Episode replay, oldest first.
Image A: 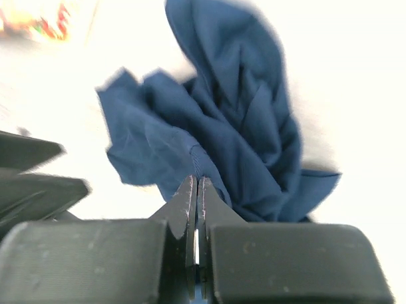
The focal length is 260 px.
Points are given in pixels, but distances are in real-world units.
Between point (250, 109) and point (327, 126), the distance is 4 inches.
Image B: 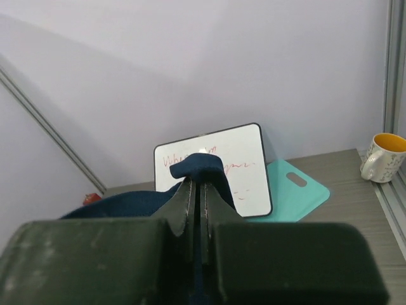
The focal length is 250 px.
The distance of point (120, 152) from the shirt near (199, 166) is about 39 inches.
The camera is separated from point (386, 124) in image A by 11 inches.
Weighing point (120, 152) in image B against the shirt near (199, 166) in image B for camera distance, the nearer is the shirt near (199, 166) in image B.
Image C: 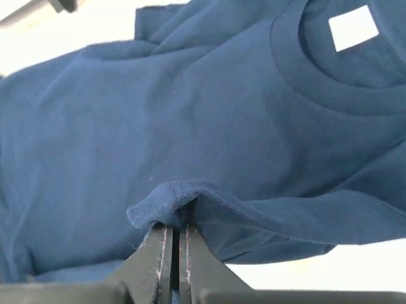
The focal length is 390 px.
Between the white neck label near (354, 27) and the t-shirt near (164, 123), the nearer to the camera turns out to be the white neck label.
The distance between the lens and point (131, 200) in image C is 16 inches.
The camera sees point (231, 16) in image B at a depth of 25 inches.
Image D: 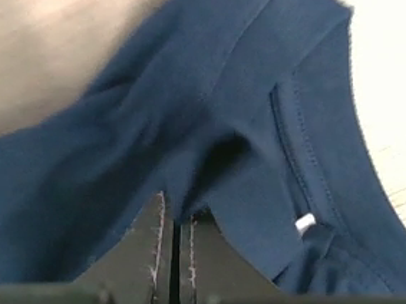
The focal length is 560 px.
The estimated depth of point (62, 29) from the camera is 8 inches.
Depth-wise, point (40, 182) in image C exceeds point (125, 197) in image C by 3 inches.
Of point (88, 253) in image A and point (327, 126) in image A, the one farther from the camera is point (327, 126) in image A.
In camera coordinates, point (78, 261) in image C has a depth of 17 inches.
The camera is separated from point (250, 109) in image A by 10 inches.
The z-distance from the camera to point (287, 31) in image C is 12 inches.
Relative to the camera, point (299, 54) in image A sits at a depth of 12 inches.
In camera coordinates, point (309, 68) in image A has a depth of 12 inches.
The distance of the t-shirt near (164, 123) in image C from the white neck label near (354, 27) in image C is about 7 inches.
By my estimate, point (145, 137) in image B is 38 inches from the camera.
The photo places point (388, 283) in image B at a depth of 21 inches.
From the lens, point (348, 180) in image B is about 30 inches away.
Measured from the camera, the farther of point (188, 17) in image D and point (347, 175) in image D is point (347, 175) in image D.
